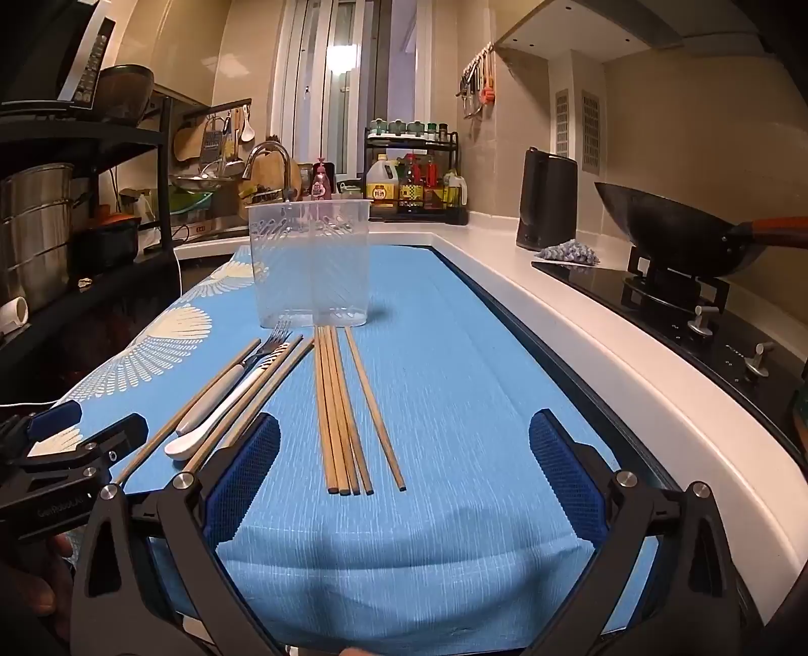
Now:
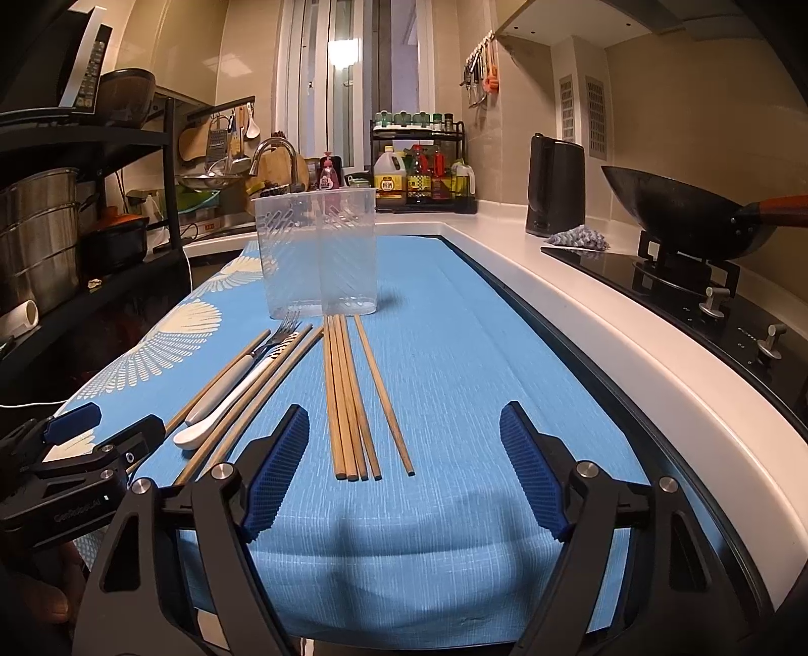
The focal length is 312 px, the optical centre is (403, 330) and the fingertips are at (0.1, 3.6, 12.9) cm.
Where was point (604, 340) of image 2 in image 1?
[592, 357]
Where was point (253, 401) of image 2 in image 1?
[244, 413]
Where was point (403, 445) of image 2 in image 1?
[395, 460]
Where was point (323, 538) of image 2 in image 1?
[316, 551]
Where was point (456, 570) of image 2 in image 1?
[447, 583]
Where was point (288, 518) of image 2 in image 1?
[281, 531]
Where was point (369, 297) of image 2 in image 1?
[360, 309]
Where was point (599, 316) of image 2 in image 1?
[587, 333]
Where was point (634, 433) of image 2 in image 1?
[622, 450]
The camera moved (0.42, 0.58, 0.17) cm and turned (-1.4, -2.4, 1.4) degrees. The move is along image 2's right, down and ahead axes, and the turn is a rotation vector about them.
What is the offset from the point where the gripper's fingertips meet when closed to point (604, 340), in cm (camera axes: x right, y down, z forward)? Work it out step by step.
Same point in image 1: (592, 357)
Lens distortion: too large to triangulate
Depth by eye ≈ 22.1 cm
Right of the camera ≈ 16.7 cm
Down from the camera ≈ 0.8 cm
From the fingertips = (right, down, depth) - fingertips = (16.7, 0.8, 22.1) - (0.1, 3.6, 12.9) = (16.6, -2.8, 9.2) cm
If I closed now, would that point be between the fingertips? no
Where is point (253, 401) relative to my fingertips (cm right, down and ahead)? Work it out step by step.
Same point in image 1: (244, 413)
Lens distortion: too large to triangulate
Depth by eye ≈ 21.9 cm
Right of the camera ≈ -11.8 cm
Down from the camera ≈ 5.6 cm
From the fingertips = (right, down, depth) - fingertips = (-11.8, 5.6, 21.9) - (0.1, 3.6, 12.9) = (-11.9, 2.0, 9.0) cm
If I closed now, would that point be between the fingertips? no
